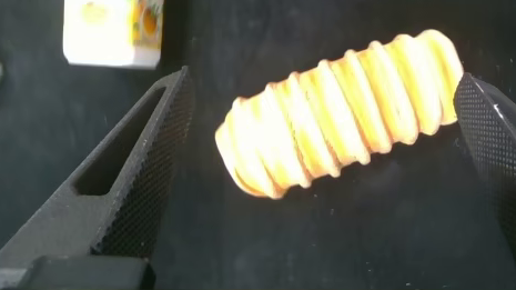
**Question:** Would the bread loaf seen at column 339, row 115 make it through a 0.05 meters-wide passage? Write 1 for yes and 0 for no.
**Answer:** 0

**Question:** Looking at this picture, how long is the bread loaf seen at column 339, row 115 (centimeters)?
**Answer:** 13.9 centimeters

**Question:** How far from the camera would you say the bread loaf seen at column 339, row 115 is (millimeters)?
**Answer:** 191 millimeters

